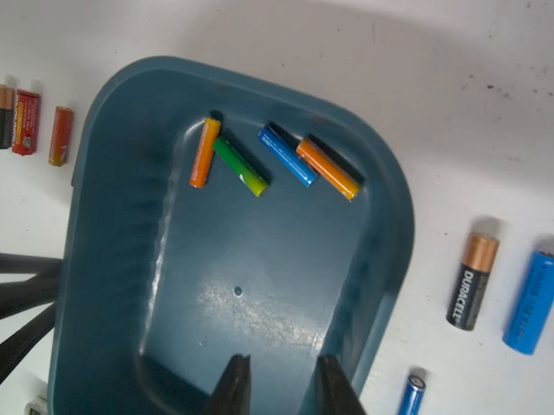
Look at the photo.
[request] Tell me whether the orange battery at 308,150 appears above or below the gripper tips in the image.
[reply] The orange battery at 308,150 appears above the gripper tips in the image.
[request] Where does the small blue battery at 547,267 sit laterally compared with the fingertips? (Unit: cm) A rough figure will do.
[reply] 13 centimeters to the right, roughly.
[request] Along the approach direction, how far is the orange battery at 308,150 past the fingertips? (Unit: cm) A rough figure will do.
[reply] 11 centimeters.
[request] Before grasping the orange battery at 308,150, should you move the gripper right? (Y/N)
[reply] Y
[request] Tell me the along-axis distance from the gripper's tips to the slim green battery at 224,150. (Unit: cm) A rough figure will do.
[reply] About 12 centimeters.
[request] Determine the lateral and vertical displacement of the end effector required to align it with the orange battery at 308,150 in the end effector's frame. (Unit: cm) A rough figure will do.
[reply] The in-plane displacement from the gripper axis to the orange battery at 308,150 amounts to 2 centimeters to the right and 3 centimeters up.
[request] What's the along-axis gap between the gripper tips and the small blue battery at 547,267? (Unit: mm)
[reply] Close to 57 millimeters.
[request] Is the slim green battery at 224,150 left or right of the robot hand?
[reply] Left, judging by the image.
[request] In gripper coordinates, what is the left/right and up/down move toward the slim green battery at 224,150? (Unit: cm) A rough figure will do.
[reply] Go 3 centimeters to the left and 3 centimeters up.
